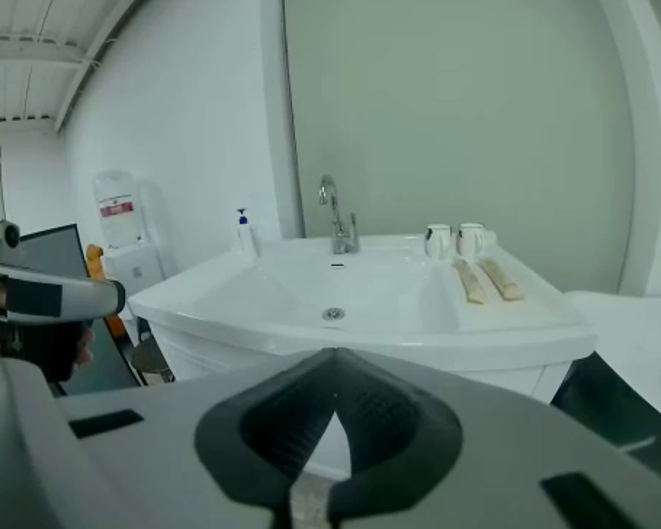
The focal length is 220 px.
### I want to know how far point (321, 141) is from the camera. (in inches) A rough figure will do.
About 32 inches.

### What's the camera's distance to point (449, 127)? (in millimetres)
About 635 millimetres.

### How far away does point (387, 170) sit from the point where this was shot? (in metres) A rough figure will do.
About 0.77 metres.

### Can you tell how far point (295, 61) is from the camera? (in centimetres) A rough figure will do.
About 71 centimetres.

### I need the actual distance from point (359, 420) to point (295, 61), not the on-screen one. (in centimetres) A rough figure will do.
About 113 centimetres.

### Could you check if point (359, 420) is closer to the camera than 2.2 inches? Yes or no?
No.

